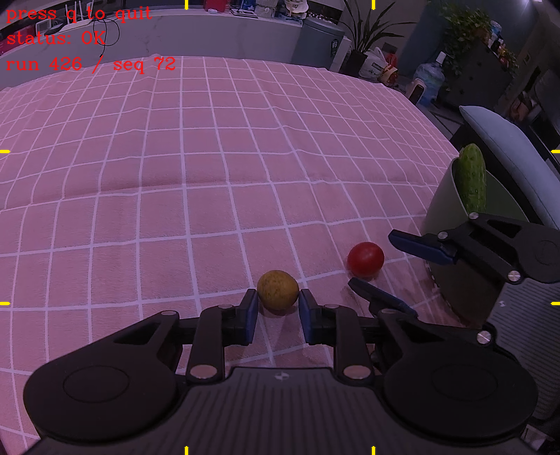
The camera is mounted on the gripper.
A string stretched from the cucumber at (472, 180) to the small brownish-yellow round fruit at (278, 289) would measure 212 mm.
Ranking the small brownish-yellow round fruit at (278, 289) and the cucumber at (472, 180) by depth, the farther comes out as the cucumber.
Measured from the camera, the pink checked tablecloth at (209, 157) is 234 mm away.
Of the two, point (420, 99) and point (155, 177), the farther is point (420, 99).
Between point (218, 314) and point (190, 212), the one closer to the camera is point (218, 314).
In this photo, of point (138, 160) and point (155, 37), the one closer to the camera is point (138, 160).
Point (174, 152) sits 226 mm from the camera.
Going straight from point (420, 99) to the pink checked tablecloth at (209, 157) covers 2358 mm.
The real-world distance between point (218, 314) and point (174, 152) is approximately 185 mm.
